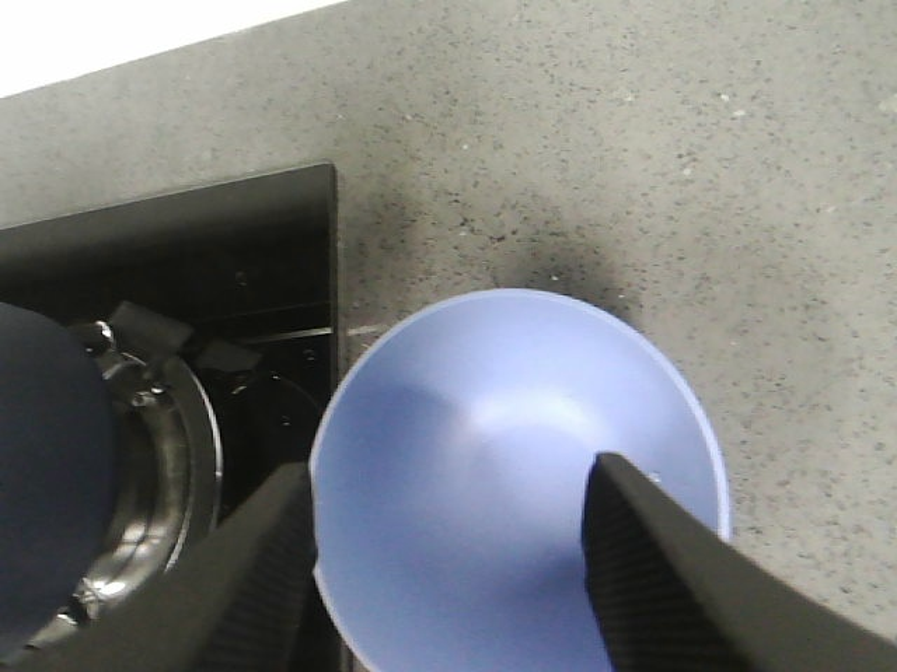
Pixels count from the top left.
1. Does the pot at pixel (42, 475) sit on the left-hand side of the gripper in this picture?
Yes
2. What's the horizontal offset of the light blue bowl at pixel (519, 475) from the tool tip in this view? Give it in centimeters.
3.0 centimetres right
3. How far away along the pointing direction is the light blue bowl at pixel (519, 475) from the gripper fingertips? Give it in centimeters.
Roughly 16.0 centimetres
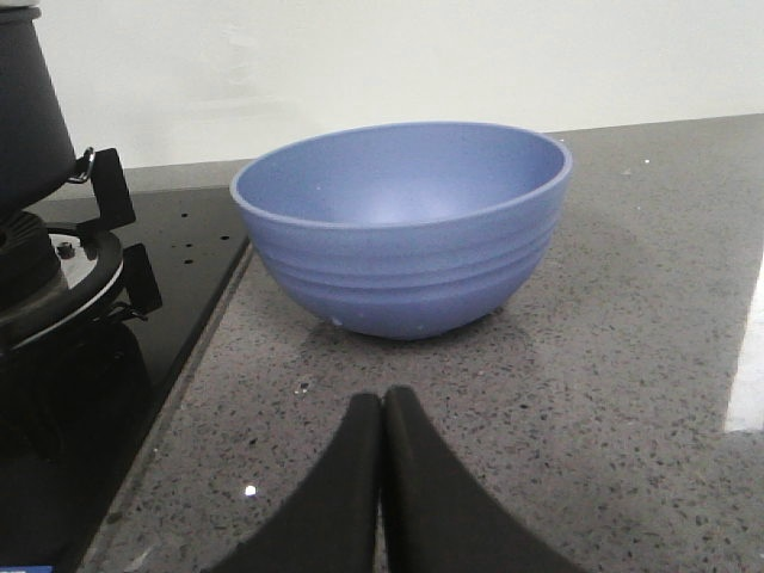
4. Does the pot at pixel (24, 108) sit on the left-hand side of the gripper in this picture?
Yes
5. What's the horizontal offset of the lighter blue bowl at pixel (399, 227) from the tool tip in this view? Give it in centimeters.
0.5 centimetres right
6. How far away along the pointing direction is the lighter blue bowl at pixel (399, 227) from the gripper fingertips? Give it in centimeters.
Roughly 9.0 centimetres
